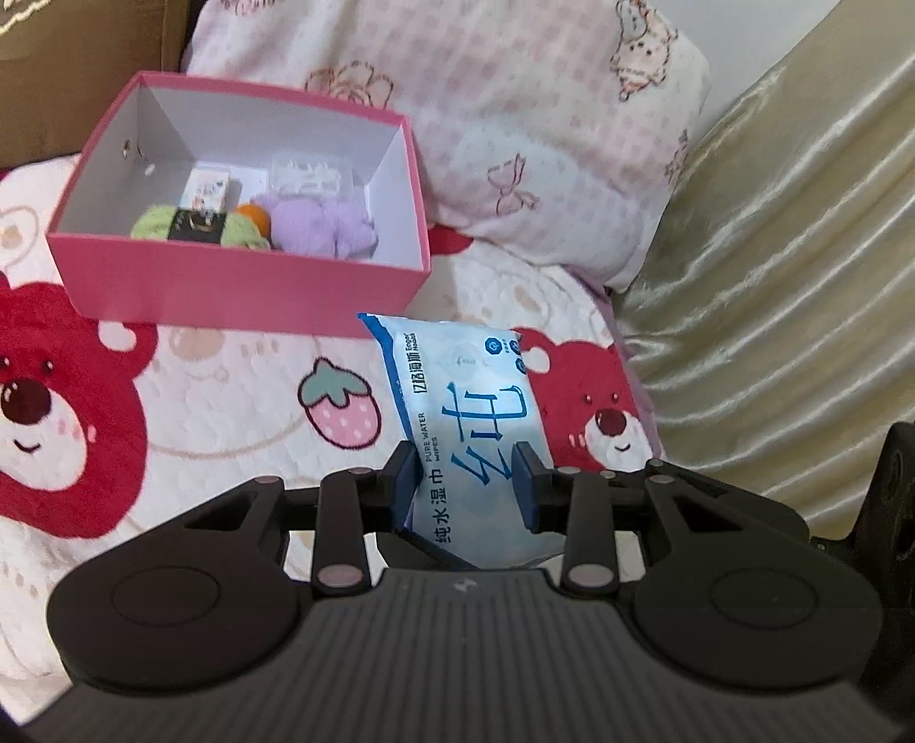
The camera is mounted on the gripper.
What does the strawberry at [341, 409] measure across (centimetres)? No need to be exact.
8 cm.
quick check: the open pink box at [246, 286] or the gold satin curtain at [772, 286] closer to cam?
The open pink box.
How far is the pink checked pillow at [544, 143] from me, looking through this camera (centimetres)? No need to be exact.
45 cm.
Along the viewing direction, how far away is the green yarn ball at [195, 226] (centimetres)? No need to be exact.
26 cm.
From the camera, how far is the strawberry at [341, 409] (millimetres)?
339 mm.
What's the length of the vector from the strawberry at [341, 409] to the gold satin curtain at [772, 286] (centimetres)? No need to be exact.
75 cm.
